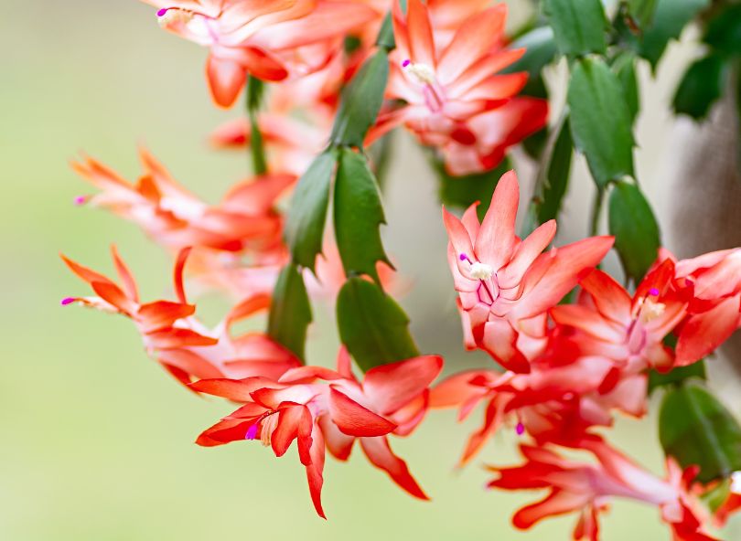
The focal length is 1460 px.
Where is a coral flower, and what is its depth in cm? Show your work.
Position in the image: (328, 413)
Endpoints: (198, 437), (425, 409)
Apparent size = sqrt((425 - 198)^2 + (437 - 409)^2) = 229 px
Real size ≈ 7.8 cm
Depth = focal length * real size / apparent size = 1460 * 7.8 / 229 = 49.7 cm
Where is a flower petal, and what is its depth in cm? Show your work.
Position in the image: (499, 224)
Endpoints: (490, 265), (511, 171)
Apparent size = sqrt((511 - 490)^2 + (265 - 171)^2) = 96 px
Real size ≈ 3.1 cm
Depth = focal length * real size / apparent size = 1460 * 3.1 / 96 = 47.1 cm
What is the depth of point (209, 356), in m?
0.55
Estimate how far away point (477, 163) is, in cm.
59.1
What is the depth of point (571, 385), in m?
0.52
